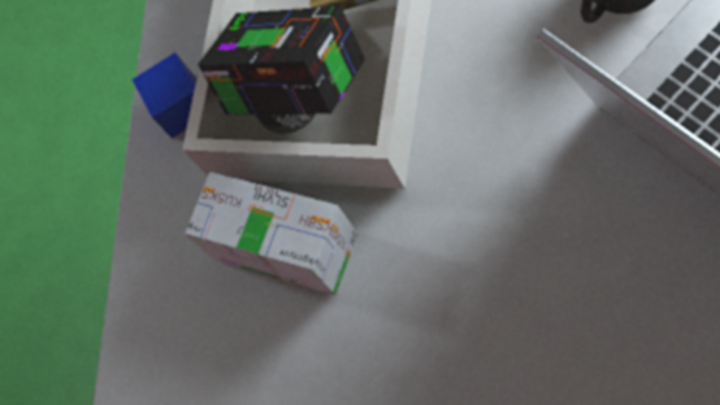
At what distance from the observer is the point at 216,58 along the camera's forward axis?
114.4 centimetres

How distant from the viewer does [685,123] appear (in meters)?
1.12

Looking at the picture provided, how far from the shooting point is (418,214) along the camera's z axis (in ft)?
3.81

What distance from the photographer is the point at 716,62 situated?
112.9 cm

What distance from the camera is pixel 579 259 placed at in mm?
1109

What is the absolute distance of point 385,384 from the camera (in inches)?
43.75
